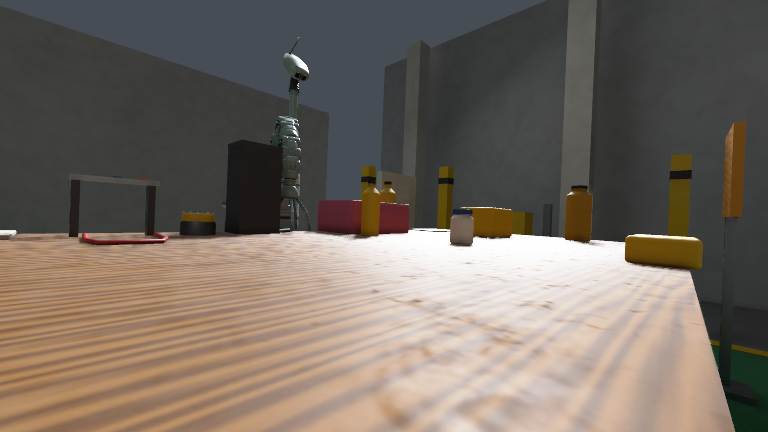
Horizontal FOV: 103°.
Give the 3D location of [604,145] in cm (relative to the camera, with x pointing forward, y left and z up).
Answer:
(438.0, -311.7, 99.6)

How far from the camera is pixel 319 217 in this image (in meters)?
1.604

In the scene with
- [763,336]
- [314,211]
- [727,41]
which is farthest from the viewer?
[314,211]

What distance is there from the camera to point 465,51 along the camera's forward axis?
593.4 centimetres

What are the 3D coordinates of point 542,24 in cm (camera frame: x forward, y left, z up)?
(499.1, -255.3, 308.5)

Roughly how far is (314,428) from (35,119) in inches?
382.08

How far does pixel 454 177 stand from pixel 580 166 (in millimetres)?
2332

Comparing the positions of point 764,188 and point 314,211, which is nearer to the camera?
point 764,188

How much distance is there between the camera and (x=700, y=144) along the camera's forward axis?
3.724m

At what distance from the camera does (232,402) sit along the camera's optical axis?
6.04 inches

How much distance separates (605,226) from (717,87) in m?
1.975

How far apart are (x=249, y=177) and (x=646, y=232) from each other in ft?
16.000

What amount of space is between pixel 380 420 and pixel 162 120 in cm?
996.2

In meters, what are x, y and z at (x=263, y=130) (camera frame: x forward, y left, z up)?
(9.855, 3.833, 2.719)

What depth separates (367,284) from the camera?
1.392 feet

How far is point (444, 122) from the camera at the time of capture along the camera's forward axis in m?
6.216

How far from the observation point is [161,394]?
15.7 centimetres

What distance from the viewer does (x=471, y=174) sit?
5778 millimetres

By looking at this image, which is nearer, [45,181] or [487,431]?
[487,431]

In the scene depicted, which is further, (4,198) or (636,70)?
(4,198)

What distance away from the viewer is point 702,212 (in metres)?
3.697

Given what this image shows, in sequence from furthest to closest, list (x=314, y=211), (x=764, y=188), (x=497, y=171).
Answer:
1. (x=314, y=211)
2. (x=497, y=171)
3. (x=764, y=188)

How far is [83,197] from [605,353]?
9614 mm
